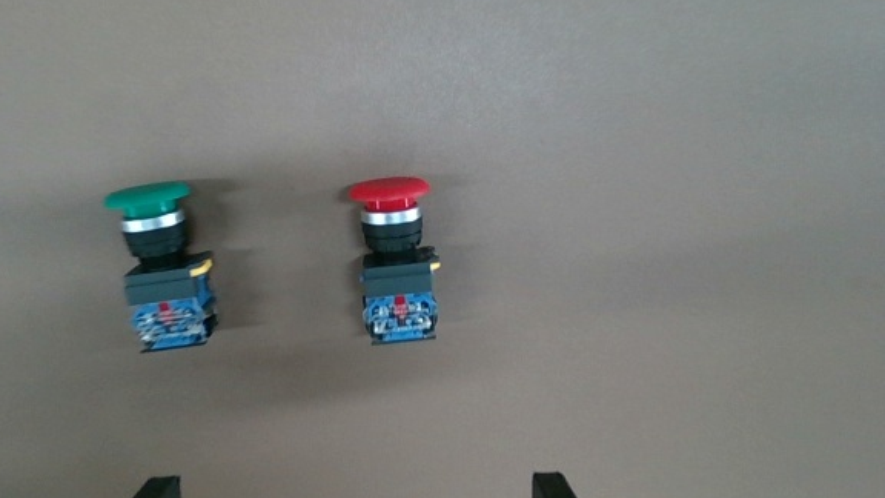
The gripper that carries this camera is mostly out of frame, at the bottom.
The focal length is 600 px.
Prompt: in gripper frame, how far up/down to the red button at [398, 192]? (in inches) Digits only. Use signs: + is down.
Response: -3.2

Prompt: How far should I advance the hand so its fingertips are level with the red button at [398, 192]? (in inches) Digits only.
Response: 5.2

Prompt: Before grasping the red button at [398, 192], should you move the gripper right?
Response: yes

